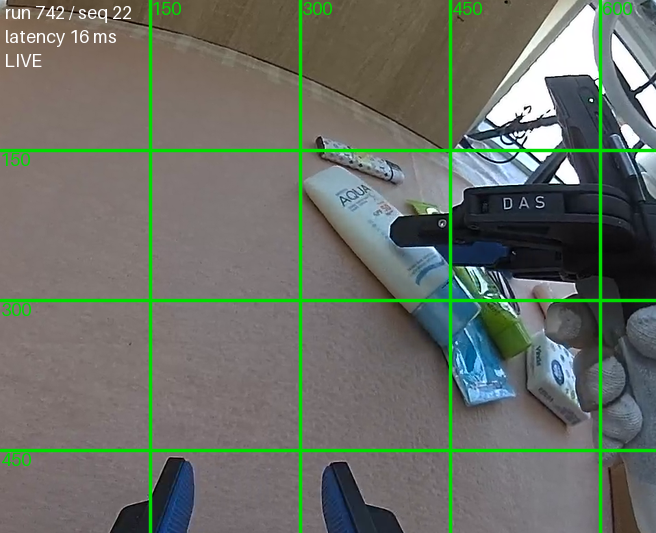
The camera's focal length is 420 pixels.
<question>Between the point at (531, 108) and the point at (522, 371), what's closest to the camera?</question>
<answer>That would be the point at (522, 371).</answer>
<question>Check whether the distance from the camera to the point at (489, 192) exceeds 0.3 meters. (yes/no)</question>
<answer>no</answer>
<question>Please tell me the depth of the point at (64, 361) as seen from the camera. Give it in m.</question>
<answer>0.150 meters or so.</answer>
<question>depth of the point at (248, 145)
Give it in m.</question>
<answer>I'd say 0.303 meters.</answer>
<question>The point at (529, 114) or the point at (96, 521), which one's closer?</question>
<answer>It's the point at (96, 521).</answer>
